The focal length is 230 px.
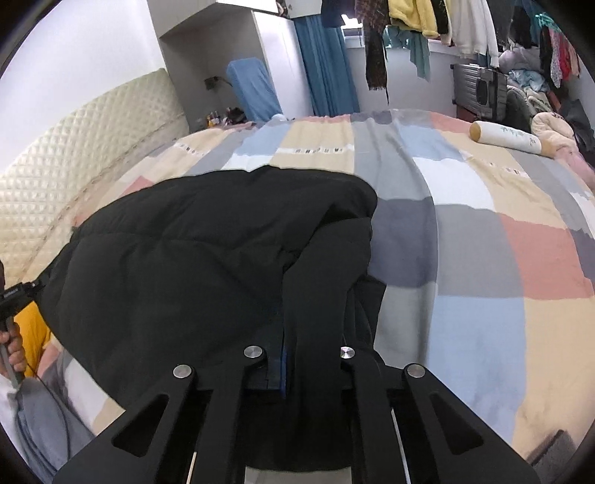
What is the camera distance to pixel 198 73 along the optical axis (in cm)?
106.5

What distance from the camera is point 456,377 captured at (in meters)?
0.156

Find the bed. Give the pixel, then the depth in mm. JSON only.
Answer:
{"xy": [483, 231], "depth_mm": 266}

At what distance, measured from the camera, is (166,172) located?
69.0cm

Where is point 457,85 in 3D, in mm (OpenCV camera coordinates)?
(1382, -1386, 1196)

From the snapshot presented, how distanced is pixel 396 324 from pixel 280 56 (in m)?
1.725

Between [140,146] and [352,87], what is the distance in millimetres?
1761

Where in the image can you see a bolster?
[510, 140]

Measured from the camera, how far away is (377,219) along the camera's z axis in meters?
0.334

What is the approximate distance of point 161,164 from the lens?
2.288 ft

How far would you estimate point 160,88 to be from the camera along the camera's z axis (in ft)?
2.767

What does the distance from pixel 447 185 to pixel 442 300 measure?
0.837 feet

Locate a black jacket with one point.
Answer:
(193, 261)

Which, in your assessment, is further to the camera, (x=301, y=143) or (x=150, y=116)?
(x=150, y=116)

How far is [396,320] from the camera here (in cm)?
21.4

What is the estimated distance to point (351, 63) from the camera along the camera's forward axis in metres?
1.496

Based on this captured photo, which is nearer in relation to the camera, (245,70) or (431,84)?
(245,70)

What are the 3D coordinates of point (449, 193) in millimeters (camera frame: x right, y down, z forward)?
(278, -98, 338)

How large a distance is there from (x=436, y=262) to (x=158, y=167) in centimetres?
86.3

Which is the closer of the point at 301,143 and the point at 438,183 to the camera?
the point at 438,183
